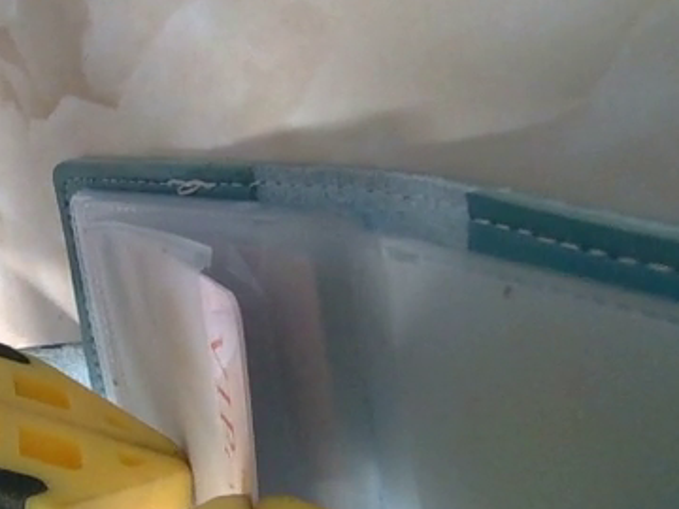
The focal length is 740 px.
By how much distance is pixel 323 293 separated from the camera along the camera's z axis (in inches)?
4.23

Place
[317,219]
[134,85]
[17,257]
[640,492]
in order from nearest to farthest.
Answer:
[640,492], [317,219], [134,85], [17,257]

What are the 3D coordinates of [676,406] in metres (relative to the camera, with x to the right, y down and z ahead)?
(0.034, 0.015, 0.079)

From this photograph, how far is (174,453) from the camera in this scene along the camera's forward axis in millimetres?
125

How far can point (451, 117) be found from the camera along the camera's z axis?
3.53 inches

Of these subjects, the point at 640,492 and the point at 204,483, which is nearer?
the point at 640,492

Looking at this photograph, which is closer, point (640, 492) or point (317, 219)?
point (640, 492)

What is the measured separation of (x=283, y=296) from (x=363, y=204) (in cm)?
2.2

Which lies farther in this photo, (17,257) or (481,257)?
(17,257)

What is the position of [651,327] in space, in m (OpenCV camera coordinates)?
(0.031, 0.007, 0.079)

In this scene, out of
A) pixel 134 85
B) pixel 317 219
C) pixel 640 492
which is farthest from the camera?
pixel 134 85

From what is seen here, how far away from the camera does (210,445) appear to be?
12.0 cm

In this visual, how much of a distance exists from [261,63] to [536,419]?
0.060 m

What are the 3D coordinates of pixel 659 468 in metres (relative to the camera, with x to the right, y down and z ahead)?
(0.033, 0.022, 0.081)

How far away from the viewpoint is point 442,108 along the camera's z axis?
0.090m

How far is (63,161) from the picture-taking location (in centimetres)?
15.0

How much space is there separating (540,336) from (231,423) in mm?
51

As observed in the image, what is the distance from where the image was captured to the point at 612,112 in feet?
0.256

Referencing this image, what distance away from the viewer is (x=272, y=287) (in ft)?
0.375

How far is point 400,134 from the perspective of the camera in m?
0.095

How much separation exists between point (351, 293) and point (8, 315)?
0.127 metres

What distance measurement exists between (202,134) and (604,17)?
0.065 m
